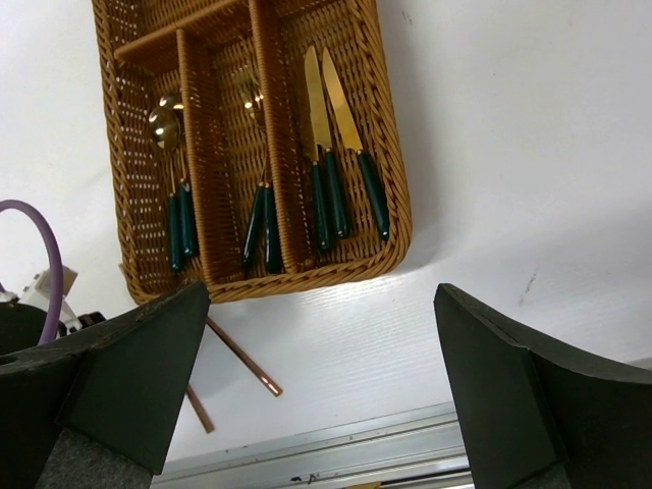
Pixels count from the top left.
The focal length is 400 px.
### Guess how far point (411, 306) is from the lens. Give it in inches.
14

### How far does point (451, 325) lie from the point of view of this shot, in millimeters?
129

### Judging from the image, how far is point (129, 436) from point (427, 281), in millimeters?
288

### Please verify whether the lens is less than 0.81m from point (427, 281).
Yes.

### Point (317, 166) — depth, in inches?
15

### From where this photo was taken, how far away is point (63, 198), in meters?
0.53

